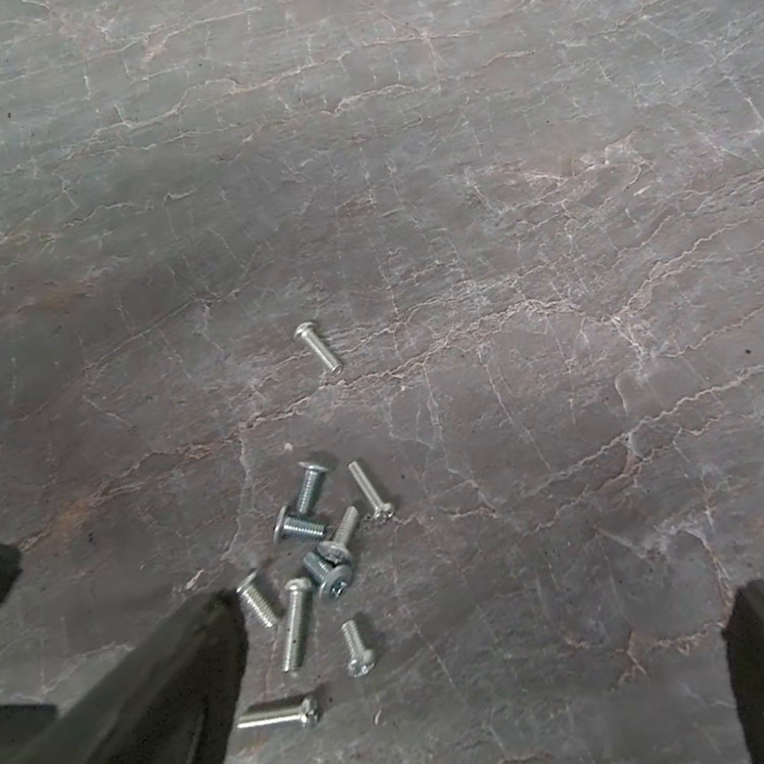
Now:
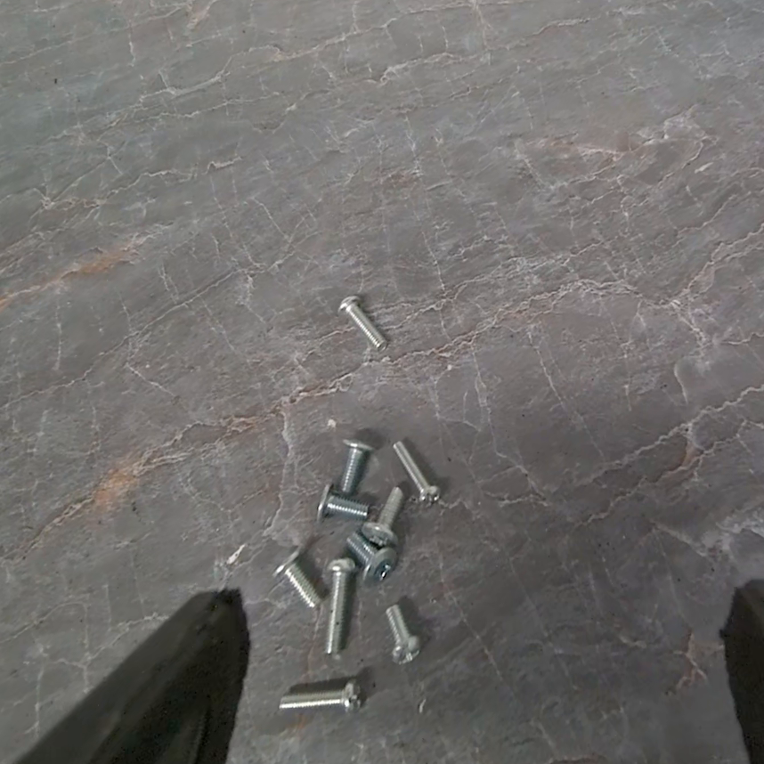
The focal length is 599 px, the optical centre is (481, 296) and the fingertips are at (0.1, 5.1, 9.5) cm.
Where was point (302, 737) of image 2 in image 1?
[260, 755]
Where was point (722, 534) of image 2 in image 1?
[660, 536]
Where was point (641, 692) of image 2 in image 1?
[585, 690]
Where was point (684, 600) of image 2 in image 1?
[625, 601]
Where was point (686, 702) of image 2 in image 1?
[628, 696]
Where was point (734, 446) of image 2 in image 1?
[670, 453]
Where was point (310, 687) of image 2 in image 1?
[268, 706]
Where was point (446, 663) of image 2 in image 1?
[400, 674]
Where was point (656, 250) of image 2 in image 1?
[598, 270]
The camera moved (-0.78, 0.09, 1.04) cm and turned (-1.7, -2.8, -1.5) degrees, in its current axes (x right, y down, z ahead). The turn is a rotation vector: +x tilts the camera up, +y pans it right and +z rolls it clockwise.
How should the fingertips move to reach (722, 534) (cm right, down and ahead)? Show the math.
Same point in image 1: (660, 536)
Lens distortion: small
Corrected for the turn = (660, 536) rotated by (1.7, 2.8, 1.5) degrees = (684, 524)
Shift in x = 684 - 722 = -38 px
Pixels from centre = 684 - 481 = 203 px
Depth = (focal length * move right - pixels from centre * move ahead) / shift = (599 * (-0.78) - 203 * 1.04) / (-38) = (-467.22 - 211.12) / (-38) = -678.34 / (-38) = 17.9 cm
Right of the camera: about 7.2 cm
Down from the camera: about 6.6 cm
From the fingertips = (right, down, depth) - fingertips = (7.2, 6.6, 17.9) - (0.1, 5.1, 9.5) = (7.1, 1.5, 8.4) cm
Between the fingers? no
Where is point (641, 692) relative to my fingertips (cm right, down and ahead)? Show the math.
Same point in image 1: (585, 690)
Lens distortion: small
Corrected for the turn = (585, 690) rotated by (1.7, 2.8, 1.5) degrees = (603, 671)
Shift in x = 603 - 641 = -38 px
Pixels from centre = 603 - 481 = 122 px
Depth = (focal length * move right - pixels from centre * move ahead) / shift = (599 * (-0.78) - 122 * 1.04) / (-38) = (-467.22 - 126.88) / (-38) = -594.1 / (-38) = 15.6 cm
Right of the camera: about 4.2 cm
Down from the camera: about 9.7 cm
From the fingertips = (right, down, depth) - fingertips = (4.2, 9.7, 15.6) - (0.1, 5.1, 9.5) = (4.1, 4.6, 6.1) cm
Between the fingers? no
